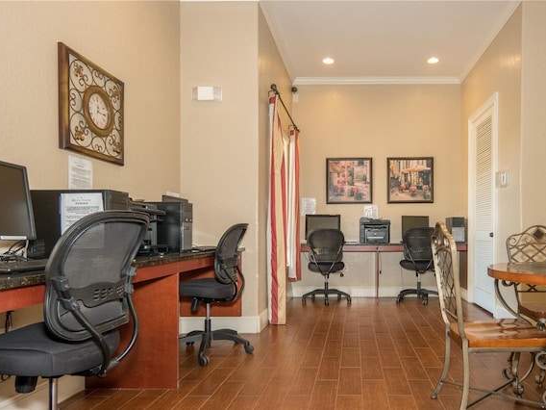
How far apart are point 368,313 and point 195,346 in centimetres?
229

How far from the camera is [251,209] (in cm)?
449

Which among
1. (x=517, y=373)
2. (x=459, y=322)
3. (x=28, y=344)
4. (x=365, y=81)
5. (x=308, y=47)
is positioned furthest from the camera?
(x=365, y=81)

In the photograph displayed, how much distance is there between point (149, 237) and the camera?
327 cm

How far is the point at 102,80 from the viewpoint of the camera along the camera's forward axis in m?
3.16

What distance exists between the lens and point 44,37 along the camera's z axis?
2.60 m

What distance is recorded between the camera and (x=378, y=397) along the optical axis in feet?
8.99

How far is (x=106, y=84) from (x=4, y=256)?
1.46m

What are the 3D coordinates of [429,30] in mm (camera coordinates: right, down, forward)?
(1716, -1915, 5366)

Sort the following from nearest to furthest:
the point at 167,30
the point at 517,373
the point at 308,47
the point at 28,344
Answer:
the point at 28,344
the point at 517,373
the point at 167,30
the point at 308,47

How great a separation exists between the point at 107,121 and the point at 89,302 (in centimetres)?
175

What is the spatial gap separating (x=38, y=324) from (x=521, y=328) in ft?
7.61

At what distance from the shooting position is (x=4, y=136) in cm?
229

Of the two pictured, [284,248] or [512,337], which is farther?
[284,248]

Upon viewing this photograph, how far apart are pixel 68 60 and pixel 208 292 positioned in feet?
5.79

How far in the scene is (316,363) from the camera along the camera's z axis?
346 cm

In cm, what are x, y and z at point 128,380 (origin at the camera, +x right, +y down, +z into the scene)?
(-86, 105, 295)

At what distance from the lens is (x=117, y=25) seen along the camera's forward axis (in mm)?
3387

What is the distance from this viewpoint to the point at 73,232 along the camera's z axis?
162cm

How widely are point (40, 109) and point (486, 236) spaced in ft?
16.0

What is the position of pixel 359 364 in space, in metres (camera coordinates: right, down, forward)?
(0.60, 1.11, 3.41)

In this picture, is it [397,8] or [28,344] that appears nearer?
[28,344]

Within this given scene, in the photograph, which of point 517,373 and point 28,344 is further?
point 517,373
